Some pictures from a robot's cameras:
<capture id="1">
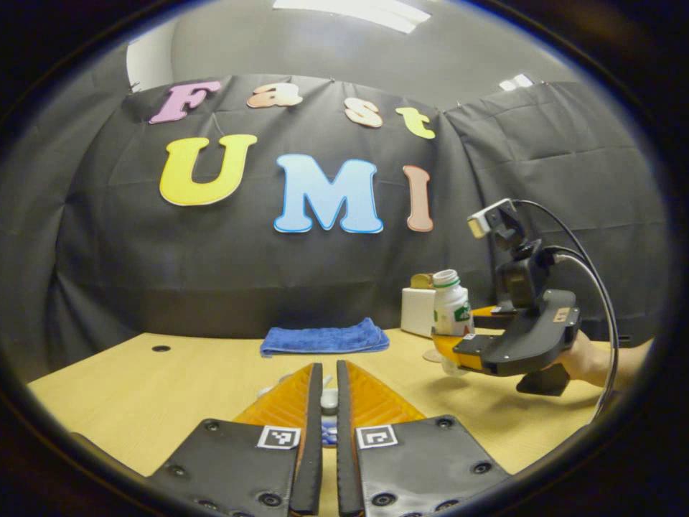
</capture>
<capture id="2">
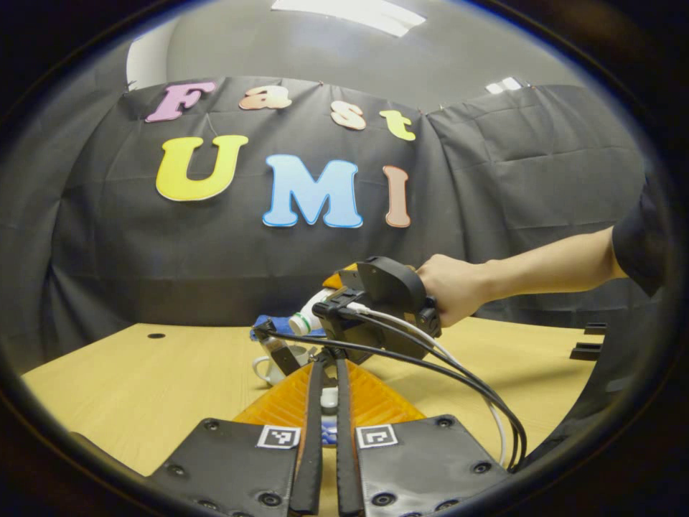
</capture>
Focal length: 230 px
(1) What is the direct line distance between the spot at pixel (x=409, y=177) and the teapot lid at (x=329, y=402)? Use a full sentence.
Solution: The actual distance between the spot at pixel (x=409, y=177) and the teapot lid at (x=329, y=402) is close to 1.121 meters.
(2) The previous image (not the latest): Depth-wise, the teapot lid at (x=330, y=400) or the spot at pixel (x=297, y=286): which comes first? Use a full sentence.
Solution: Comparing the teapot lid at (x=330, y=400) with the spot at pixel (x=297, y=286), the nearer to the camera is the teapot lid at (x=330, y=400).
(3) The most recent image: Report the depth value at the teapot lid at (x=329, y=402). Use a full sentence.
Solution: Seen from the camera, the teapot lid at (x=329, y=402) lies at a depth of 0.086 meters.
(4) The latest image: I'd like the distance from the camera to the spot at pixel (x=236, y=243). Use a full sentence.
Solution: The distance between the lens and the spot at pixel (x=236, y=243) is 0.681 meters.
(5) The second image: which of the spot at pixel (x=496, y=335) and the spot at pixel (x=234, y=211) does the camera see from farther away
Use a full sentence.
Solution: Of the spot at pixel (x=496, y=335) and the spot at pixel (x=234, y=211), the one with the larger depth is the spot at pixel (x=234, y=211).
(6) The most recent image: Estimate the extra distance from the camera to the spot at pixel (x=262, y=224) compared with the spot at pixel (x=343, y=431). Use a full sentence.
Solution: The front-to-back separation from the spot at pixel (x=343, y=431) back to the spot at pixel (x=262, y=224) is 0.659 meters.
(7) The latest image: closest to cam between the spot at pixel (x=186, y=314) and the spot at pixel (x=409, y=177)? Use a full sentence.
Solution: Out of the spot at pixel (x=186, y=314) and the spot at pixel (x=409, y=177), closest to the camera is the spot at pixel (x=186, y=314).
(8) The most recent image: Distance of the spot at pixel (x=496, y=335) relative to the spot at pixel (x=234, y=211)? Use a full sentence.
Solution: The spot at pixel (x=234, y=211) and the spot at pixel (x=496, y=335) are 0.938 meters apart.
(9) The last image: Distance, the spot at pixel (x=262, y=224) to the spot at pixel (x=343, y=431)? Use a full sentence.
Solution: A straight line from the spot at pixel (x=262, y=224) to the spot at pixel (x=343, y=431) would be 0.742 meters long.
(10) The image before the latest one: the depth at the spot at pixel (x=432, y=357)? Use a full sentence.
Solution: Along the camera's viewing axis, the spot at pixel (x=432, y=357) is 0.478 meters out.
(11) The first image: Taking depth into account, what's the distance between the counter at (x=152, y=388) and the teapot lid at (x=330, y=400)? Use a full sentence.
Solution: The vector from the counter at (x=152, y=388) to the teapot lid at (x=330, y=400) has a length of 0.426 meters.
